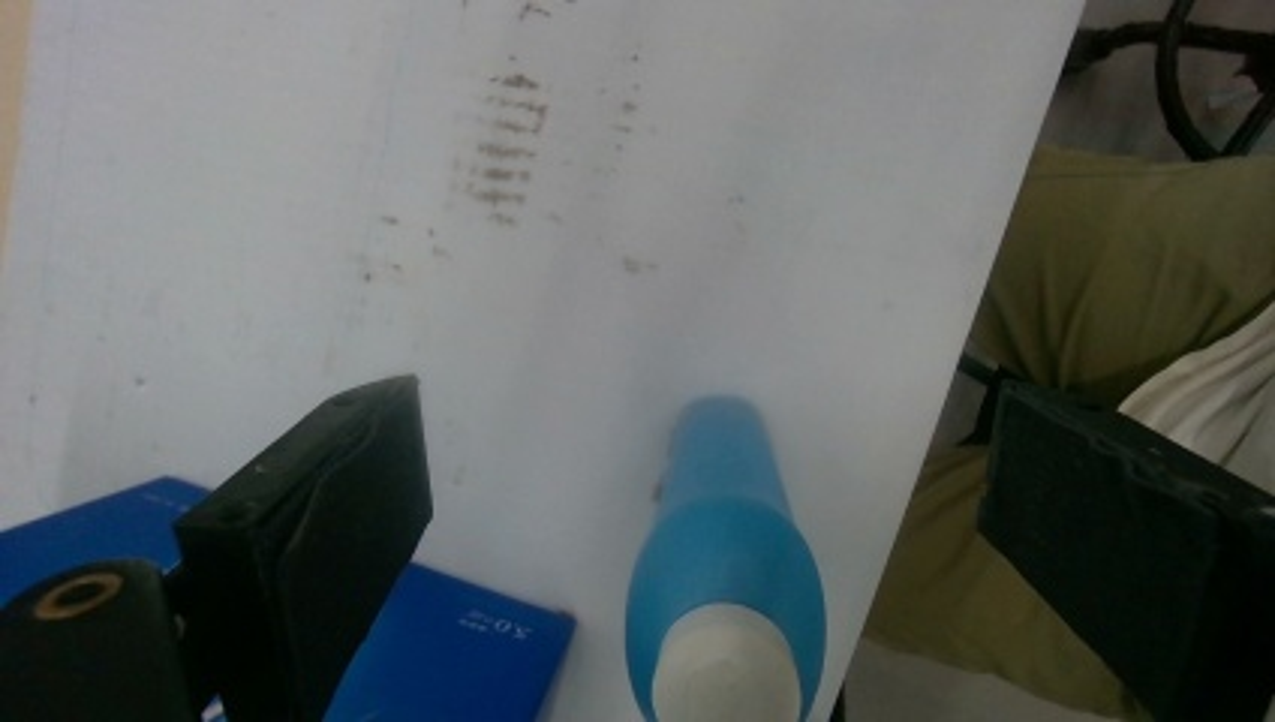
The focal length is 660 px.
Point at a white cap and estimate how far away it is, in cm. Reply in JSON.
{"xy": [723, 681], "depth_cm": 13.8}
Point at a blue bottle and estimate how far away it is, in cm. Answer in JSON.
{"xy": [723, 624], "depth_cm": 14.5}
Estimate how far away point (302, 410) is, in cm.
35.0
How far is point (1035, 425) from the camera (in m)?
0.086
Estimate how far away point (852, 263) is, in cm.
31.0
